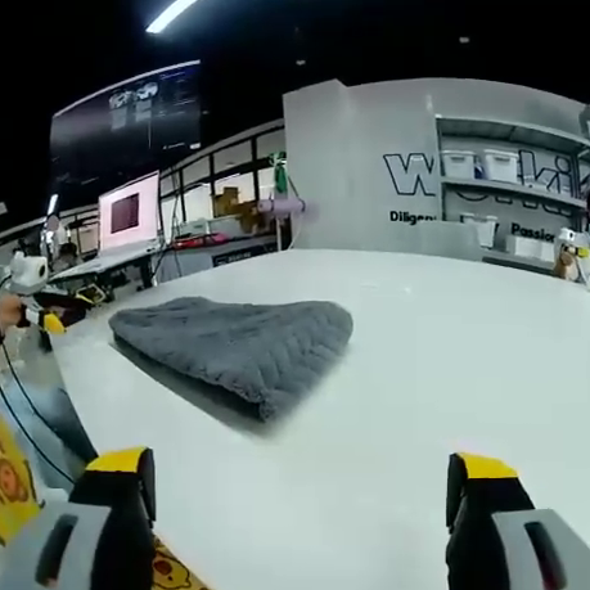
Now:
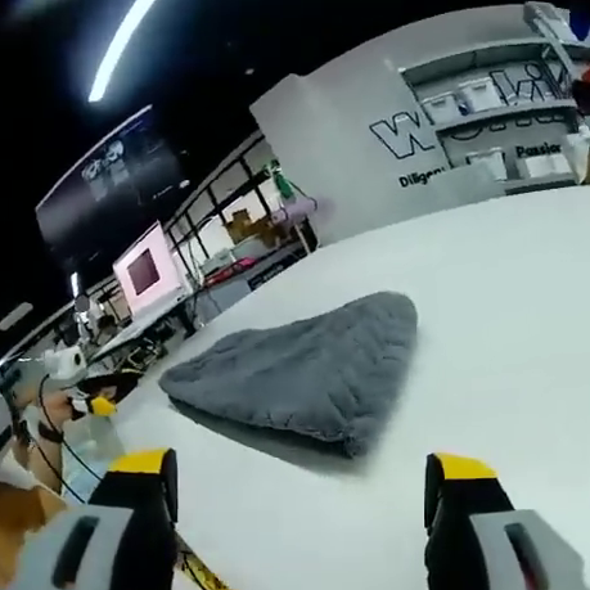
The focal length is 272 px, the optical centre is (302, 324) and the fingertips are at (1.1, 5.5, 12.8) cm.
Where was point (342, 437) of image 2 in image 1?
[259, 400]
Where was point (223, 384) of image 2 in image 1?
[170, 336]
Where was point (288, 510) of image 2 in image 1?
[198, 451]
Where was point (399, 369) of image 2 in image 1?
[322, 366]
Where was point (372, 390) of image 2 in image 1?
[295, 373]
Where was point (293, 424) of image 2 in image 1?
[223, 380]
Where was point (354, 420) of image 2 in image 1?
[272, 390]
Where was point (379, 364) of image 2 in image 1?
[306, 356]
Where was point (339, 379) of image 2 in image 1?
[270, 357]
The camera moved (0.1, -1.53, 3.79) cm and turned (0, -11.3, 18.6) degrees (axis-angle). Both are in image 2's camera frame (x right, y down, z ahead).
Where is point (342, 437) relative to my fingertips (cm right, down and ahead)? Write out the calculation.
Match in image 1: (259, 400)
Lens distortion: too large to triangulate
Estimated depth ≈ 16.2 cm
Right of the camera ≈ 2.5 cm
Down from the camera ≈ 7.2 cm
From the fingertips = (right, down, depth) − fingertips = (2.5, 7.2, 16.2) − (1.1, 5.5, 12.8) = (1.4, 1.7, 3.4) cm
Between the fingers? no
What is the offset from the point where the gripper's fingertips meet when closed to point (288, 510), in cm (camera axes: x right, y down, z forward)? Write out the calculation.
Match in image 1: (198, 451)
Lens distortion: too large to triangulate
Estimated depth ≈ 15.5 cm
Right of the camera ≈ -1.0 cm
Down from the camera ≈ 12.8 cm
From the fingertips = (right, down, depth) − fingertips = (-1.0, 12.8, 15.5) − (1.1, 5.5, 12.8) = (-2.1, 7.3, 2.7) cm
Between the fingers? no
